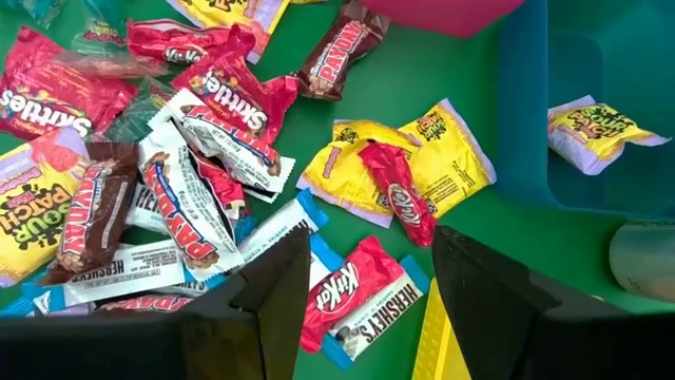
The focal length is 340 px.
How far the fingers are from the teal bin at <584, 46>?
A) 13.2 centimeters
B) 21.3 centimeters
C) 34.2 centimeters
C) 34.2 centimeters
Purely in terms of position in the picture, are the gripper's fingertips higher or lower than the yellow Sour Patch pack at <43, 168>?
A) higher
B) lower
B) lower
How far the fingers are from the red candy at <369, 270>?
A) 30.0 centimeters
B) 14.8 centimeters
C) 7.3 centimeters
B) 14.8 centimeters
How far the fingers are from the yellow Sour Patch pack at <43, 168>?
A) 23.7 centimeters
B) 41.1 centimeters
A) 23.7 centimeters
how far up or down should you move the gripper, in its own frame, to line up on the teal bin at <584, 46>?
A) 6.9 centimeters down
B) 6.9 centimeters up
B) 6.9 centimeters up
